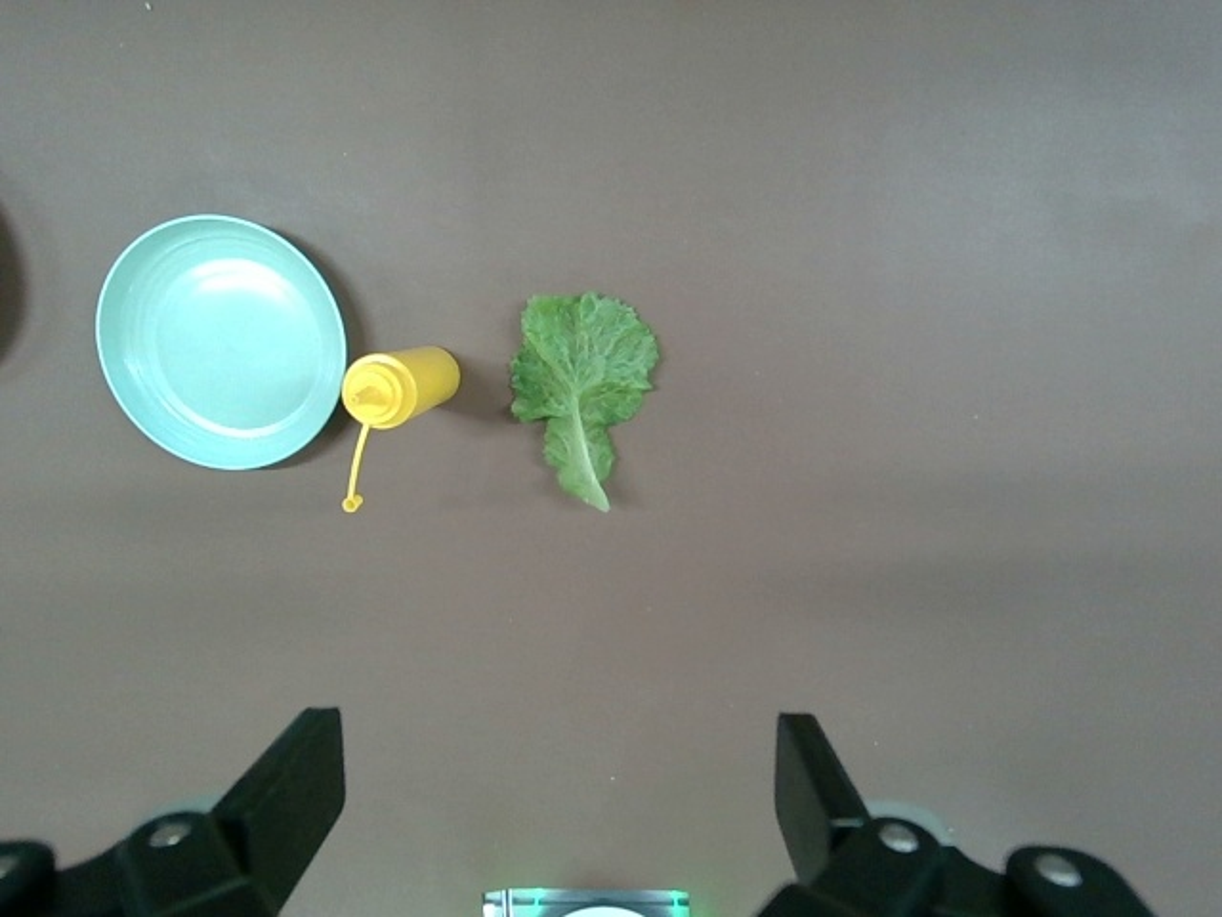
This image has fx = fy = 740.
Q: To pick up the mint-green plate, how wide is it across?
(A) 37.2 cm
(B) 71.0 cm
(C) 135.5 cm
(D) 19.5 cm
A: (D) 19.5 cm
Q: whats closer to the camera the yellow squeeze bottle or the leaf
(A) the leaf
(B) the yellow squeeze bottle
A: (B) the yellow squeeze bottle
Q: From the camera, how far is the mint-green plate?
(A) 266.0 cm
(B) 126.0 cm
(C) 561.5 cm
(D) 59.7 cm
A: (D) 59.7 cm
